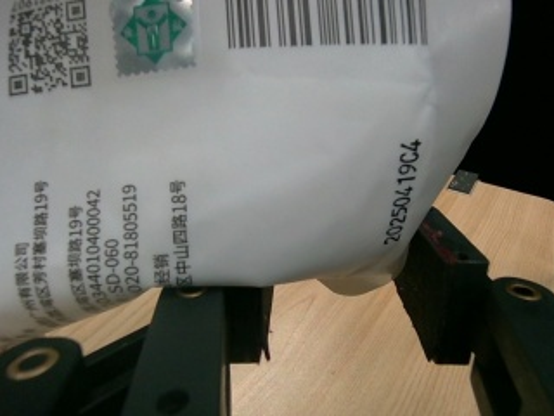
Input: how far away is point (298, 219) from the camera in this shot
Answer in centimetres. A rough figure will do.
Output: Looks like 6 cm.
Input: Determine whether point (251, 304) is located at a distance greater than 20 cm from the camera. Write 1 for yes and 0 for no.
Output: 0
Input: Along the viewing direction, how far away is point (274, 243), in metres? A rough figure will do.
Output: 0.06 m.
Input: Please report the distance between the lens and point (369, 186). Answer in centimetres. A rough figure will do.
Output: Roughly 6 cm.
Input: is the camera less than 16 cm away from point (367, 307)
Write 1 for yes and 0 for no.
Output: 0
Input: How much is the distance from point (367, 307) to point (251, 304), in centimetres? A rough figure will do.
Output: Close to 18 cm.
